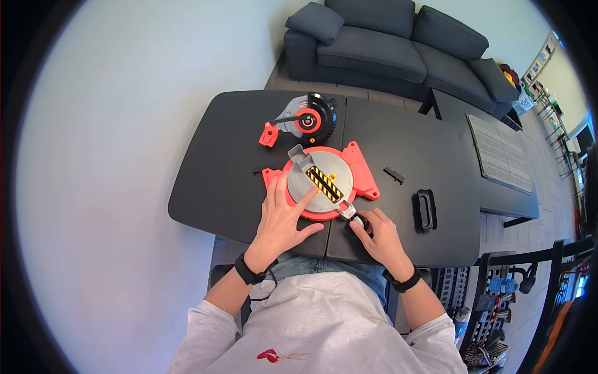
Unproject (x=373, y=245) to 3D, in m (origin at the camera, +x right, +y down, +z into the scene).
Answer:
(0.129, 0.107, 0.354)

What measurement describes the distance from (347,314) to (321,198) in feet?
0.85

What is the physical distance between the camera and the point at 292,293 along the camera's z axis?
38.9 cm

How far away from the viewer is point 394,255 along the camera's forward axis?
33.5 centimetres

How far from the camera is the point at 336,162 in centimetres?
43.9

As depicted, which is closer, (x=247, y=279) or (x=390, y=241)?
(x=247, y=279)

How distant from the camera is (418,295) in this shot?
0.994 ft

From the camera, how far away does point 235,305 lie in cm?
31.5

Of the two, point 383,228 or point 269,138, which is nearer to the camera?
point 383,228

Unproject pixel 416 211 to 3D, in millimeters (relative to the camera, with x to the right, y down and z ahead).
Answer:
(277, 53, 431)

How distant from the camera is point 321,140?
47.8 centimetres

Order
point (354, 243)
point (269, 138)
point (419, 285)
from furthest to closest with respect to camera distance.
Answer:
1. point (269, 138)
2. point (354, 243)
3. point (419, 285)

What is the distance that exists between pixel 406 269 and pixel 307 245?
0.23 m

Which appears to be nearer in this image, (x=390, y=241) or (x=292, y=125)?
(x=390, y=241)

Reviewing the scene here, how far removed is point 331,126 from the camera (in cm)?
45.9

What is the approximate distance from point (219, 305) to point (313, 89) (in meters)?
1.51

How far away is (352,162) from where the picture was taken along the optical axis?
1.437 ft

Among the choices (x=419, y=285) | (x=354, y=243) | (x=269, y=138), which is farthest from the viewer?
(x=269, y=138)

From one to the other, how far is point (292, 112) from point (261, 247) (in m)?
0.32

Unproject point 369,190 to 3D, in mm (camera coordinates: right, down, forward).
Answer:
(140, -1, 422)

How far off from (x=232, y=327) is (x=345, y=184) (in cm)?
39.0

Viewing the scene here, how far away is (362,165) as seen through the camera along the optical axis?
1.444 feet

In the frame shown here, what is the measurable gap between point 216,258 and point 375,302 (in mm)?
827
